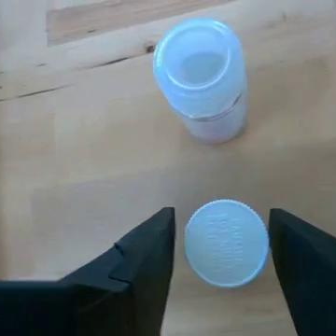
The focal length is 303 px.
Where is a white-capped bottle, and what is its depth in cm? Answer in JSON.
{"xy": [225, 242], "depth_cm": 9.4}
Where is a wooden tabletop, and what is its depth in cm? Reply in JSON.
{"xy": [68, 196], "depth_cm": 17.6}
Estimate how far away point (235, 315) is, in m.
0.15
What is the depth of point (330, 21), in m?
0.17
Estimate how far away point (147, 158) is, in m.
0.17
